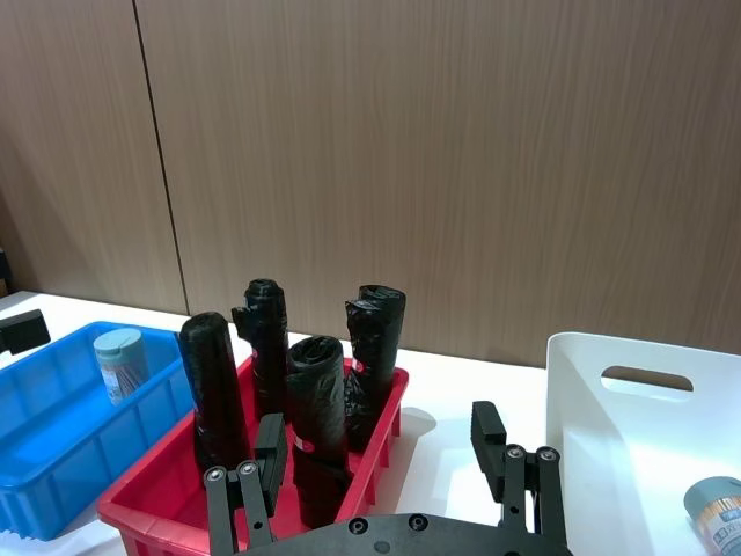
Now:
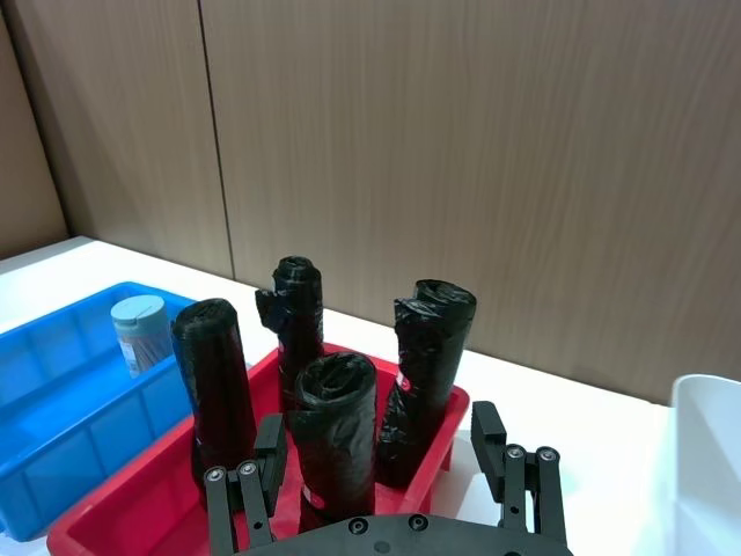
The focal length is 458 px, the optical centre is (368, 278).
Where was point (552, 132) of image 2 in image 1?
[448, 169]
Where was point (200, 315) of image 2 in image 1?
[201, 323]
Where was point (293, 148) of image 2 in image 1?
[240, 194]
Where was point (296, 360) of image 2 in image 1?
[268, 364]
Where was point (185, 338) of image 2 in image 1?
[191, 341]
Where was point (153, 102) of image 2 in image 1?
[102, 160]
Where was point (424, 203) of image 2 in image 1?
[355, 230]
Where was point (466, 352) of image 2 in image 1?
[402, 351]
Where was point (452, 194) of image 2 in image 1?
[377, 221]
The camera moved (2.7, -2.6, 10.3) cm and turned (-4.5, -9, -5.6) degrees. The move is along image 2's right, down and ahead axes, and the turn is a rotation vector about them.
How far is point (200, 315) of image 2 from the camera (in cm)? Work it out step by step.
Match in image 1: (201, 323)
Lens distortion: small
With the camera's turn undone = (201, 323) rotated by (4.5, 9, 5.6) degrees = (277, 273)
Shift in x = 277 - 200 = 77 px
Pixels from centre = 277 - 368 = -91 px
Depth = (focal length * move right - pixels from centre * move ahead) / shift = (458 * 2.7 - (-91) * 10.3) / 77 = (1236.6 - (-937.3)) / 77 = 2173.9 / 77 = 28.2 cm
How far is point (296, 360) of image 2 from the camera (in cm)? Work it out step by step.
Match in image 1: (268, 364)
Lens distortion: small
With the camera's turn undone = (268, 364) rotated by (4.5, 9, 5.6) degrees = (336, 319)
Shift in y = 319 - 360 = -41 px
Pixels from centre = 319 - 278 = 41 px
Depth = (focal length * move down - pixels from centre * move ahead) / shift = (458 * (-2.6) - 41 * 10.3) / (-41) = (-1190.8 - 422.3) / (-41) = -1613.1 / (-41) = 39.3 cm
